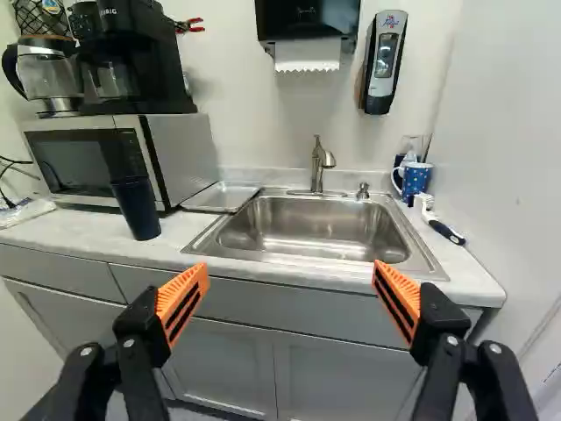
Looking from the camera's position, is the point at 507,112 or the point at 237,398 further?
the point at 237,398

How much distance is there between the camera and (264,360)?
24.97 inches

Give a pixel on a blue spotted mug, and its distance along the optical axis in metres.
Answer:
[415, 179], 0.755 metres

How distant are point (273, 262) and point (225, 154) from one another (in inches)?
28.85

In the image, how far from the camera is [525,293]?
0.354m

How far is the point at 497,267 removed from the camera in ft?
1.390

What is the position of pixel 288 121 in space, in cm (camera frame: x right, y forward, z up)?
(0.1, 91.6, 43.0)

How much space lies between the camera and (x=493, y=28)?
0.472 m

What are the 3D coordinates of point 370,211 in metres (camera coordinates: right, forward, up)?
(0.327, 0.835, 0.031)

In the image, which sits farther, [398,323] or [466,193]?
[466,193]

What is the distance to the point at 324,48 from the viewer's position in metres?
0.623

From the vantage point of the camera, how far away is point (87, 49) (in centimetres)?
61.2

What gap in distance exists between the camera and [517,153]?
0.395 metres

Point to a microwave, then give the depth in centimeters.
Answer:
(82, 164), 67.6 centimeters

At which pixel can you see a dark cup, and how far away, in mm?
(136, 208), 545 mm

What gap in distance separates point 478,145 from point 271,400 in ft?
3.368

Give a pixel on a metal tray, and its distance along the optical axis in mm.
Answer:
(222, 198), 897 mm

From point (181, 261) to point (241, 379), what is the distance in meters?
0.503

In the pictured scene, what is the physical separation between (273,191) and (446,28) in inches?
32.92

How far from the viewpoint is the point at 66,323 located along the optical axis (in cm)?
78.3

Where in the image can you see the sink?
(311,231)

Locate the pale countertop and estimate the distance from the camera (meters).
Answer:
(80,236), 0.619 meters

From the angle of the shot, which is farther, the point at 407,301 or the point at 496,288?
the point at 496,288
